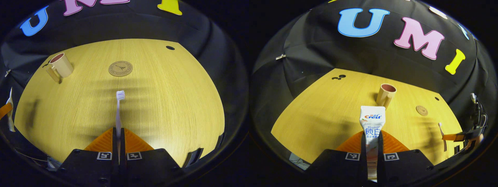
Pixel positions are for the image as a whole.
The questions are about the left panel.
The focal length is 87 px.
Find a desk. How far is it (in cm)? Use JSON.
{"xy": [172, 99], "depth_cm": 21.6}
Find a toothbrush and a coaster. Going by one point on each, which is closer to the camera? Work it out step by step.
Toothbrush: pixel (118, 111), depth ~ 16.2 cm
Coaster: pixel (120, 68), depth ~ 31.0 cm
Comparison: 16.2 < 31.0
Closer: toothbrush
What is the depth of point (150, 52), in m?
0.358
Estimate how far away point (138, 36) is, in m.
0.441
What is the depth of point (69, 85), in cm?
30.6
